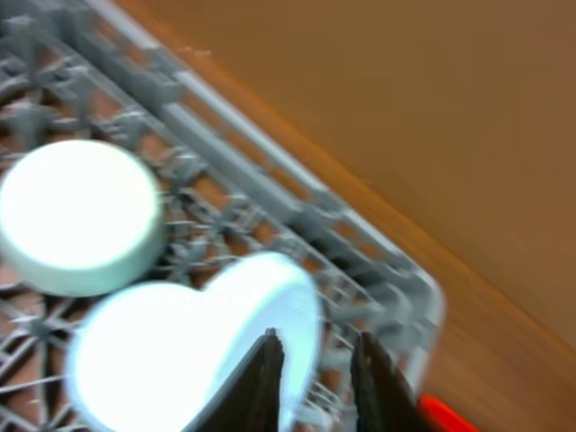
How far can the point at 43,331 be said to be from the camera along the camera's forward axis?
0.308 meters

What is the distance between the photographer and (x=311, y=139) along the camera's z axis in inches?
19.81

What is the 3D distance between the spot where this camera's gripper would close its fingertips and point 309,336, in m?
0.229

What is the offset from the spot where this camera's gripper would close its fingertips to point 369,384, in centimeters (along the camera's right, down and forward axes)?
(0.7, -0.5, -2.8)

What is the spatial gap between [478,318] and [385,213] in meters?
0.197

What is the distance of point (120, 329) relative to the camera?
26.1cm

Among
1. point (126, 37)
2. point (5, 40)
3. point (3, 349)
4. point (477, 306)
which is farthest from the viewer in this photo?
point (477, 306)

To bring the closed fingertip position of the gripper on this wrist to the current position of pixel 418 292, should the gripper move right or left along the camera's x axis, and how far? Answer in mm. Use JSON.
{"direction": "right", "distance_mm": 126}

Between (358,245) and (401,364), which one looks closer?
(401,364)

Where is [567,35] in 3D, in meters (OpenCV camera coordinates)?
(0.217, -0.141, 0.283)

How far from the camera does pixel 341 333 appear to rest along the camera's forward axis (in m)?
0.410

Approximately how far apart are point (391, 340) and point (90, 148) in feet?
1.046

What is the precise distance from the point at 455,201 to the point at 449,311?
14.9cm

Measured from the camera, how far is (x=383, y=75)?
389 millimetres

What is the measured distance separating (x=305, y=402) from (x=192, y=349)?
15.3 centimetres

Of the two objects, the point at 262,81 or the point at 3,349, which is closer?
the point at 3,349

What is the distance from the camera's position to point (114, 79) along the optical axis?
394mm

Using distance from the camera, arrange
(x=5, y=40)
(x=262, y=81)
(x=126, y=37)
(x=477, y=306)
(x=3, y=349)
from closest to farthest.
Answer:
(x=3, y=349) < (x=126, y=37) < (x=5, y=40) < (x=262, y=81) < (x=477, y=306)

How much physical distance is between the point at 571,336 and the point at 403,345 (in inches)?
14.97

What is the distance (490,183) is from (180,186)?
33.6cm

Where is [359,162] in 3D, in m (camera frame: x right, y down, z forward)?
(0.093, -0.069, 0.499)

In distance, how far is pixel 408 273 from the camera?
38.1 cm

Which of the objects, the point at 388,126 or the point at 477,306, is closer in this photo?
the point at 388,126

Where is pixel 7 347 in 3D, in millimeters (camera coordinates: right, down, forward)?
(-207, 97, 303)

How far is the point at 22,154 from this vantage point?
0.352m

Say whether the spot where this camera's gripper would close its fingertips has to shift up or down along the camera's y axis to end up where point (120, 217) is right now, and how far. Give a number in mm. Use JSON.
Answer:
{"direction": "up", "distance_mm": 33}

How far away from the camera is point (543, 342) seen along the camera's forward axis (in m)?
0.551
